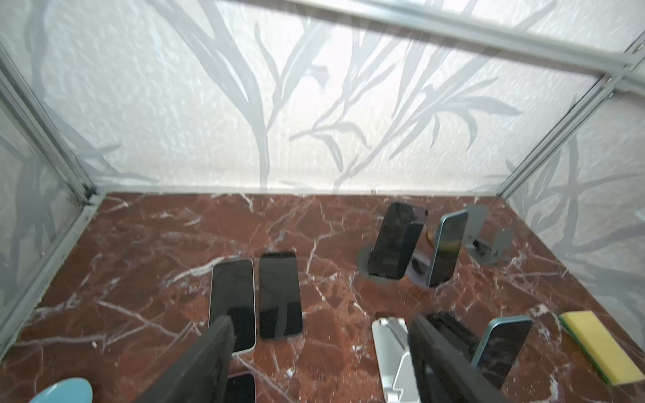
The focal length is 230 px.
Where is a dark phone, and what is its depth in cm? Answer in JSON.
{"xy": [281, 311], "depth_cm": 39.0}
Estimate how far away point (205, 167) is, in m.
0.545
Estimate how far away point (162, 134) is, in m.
0.473
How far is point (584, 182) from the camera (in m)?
0.607
